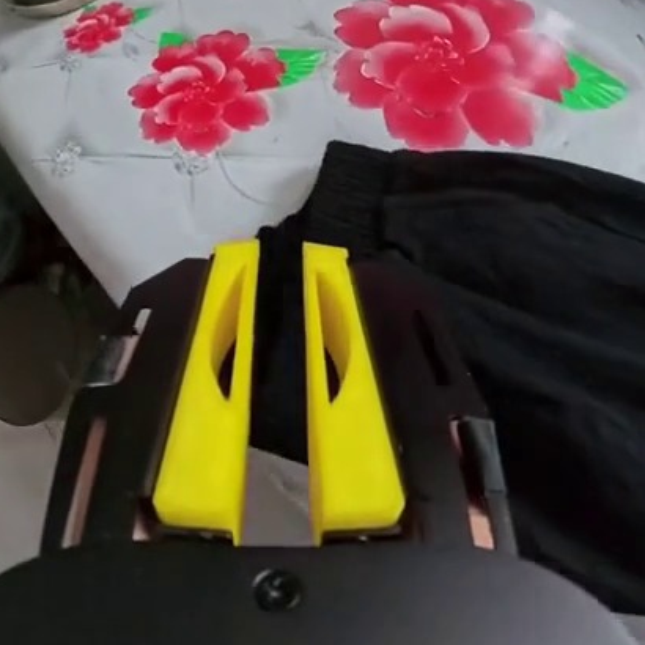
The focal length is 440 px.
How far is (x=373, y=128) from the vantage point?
0.31 m

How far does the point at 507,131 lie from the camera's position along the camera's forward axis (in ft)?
1.00

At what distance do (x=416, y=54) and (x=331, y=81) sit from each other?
78mm

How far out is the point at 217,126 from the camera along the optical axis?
1.042ft

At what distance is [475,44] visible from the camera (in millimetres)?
318

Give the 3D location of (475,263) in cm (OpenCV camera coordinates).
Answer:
(9.0, -3.2, 24.9)

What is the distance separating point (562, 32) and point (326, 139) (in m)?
0.25

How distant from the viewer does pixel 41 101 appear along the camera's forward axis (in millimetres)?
336

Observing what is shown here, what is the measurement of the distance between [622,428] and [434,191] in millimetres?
178

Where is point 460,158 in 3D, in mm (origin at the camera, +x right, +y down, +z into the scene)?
(91, -103, 265)

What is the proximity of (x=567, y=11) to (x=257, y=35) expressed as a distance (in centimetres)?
30.4

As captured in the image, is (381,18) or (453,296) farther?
(381,18)

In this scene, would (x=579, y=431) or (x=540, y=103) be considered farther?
(x=540, y=103)

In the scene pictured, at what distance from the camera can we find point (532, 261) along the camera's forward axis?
0.25 m

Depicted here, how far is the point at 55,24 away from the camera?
357 mm

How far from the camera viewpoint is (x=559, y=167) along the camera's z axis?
0.26m

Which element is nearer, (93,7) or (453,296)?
(453,296)

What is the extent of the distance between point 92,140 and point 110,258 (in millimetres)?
112

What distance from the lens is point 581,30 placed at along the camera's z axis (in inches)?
12.42

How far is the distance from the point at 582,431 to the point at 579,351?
0.04 m

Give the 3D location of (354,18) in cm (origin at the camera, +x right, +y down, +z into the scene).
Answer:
(3.3, -26.7, 33.1)
